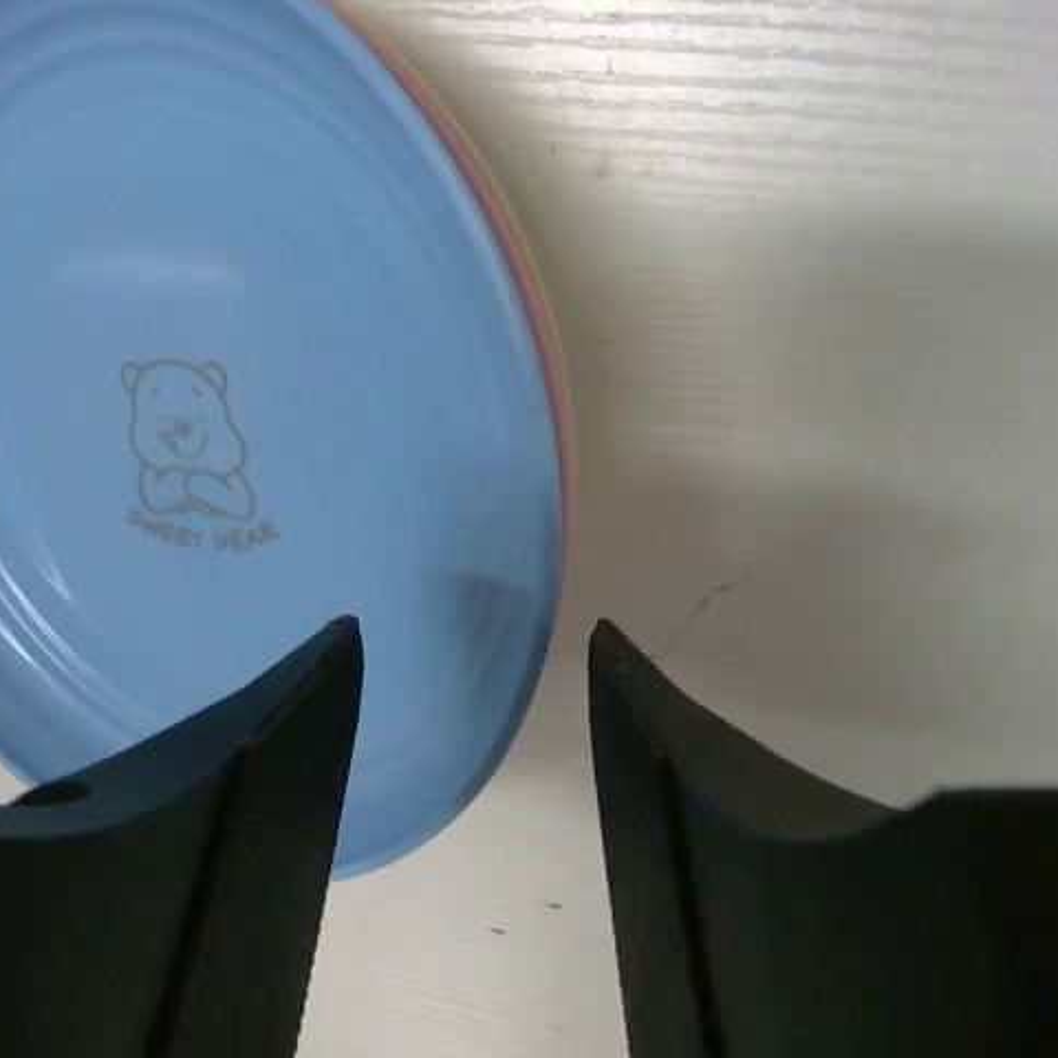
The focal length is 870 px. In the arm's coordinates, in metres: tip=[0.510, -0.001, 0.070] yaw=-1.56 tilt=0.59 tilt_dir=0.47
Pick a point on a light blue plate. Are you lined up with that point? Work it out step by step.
Light blue plate: pixel (173, 380)
Going straight down, the gripper lands at: (512, 586)
Error right in the image ≈ -0.083 m
Error up in the image ≈ 0.034 m
Image right, in the arm's axes = (cos(yaw), sin(yaw)) = (cos(-1.56), sin(-1.56)) = (0.011, -1.000)
Image up, in the arm's axes = (-sin(yaw), cos(yaw)) = (1.000, 0.011)
Move = error right × image right + error up × image up = -0.083 × (0.011, -1.000) + 0.034 × (1.000, 0.011) = (0.033, 0.083) m
New position = tip + move = (0.510, -0.001) + (0.033, 0.083) = (0.543, 0.082) m
Distance to move = √(0.033² + 0.083²) = 0.089 m
Lined up (within 0.02 m)? 0.089 ≥ 0.02, so no
